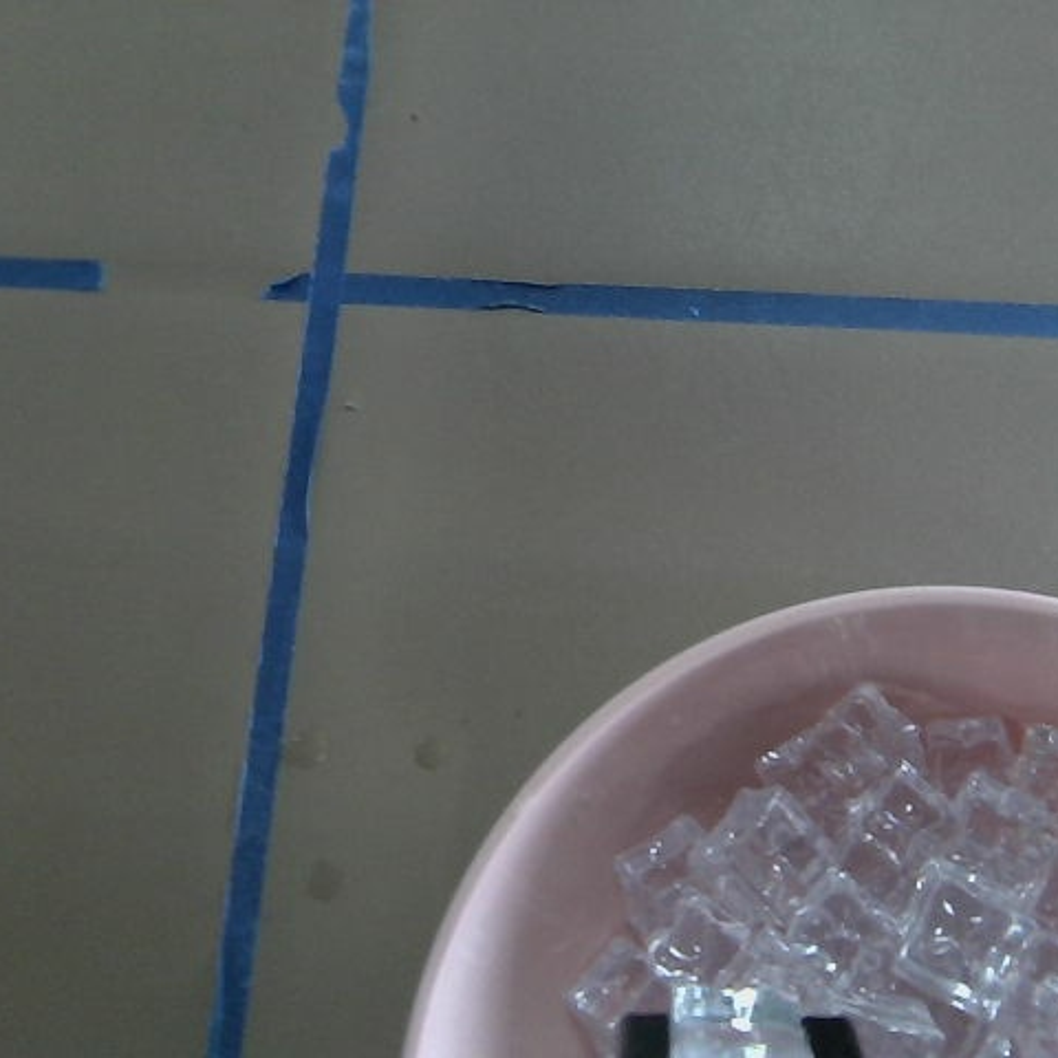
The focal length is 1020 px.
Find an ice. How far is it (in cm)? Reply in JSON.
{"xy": [964, 743], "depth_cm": 24.4}
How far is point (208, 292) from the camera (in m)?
0.32
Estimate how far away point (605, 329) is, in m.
0.31
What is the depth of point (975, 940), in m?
0.23
